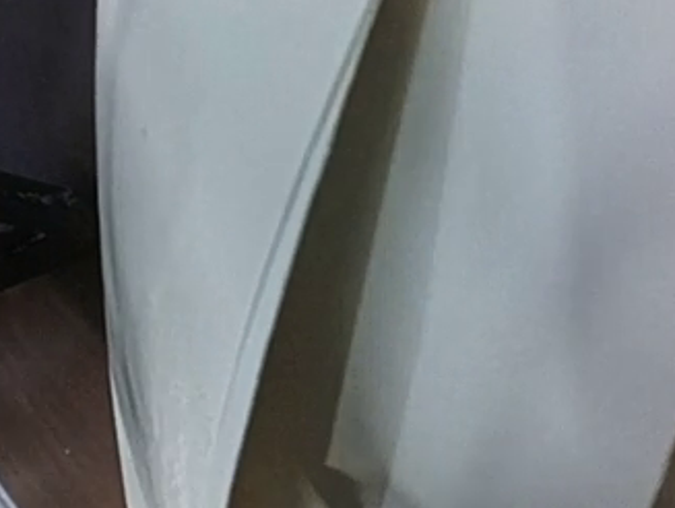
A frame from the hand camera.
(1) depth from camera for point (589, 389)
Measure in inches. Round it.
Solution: Approximately 3 inches
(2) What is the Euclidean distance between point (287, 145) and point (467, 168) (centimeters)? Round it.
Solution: Approximately 3 centimeters
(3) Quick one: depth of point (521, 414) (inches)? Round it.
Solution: Approximately 3 inches
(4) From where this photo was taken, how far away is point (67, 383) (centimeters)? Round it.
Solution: Approximately 20 centimeters
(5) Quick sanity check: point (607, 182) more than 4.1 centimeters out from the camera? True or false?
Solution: True
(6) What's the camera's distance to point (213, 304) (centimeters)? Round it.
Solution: Approximately 12 centimeters
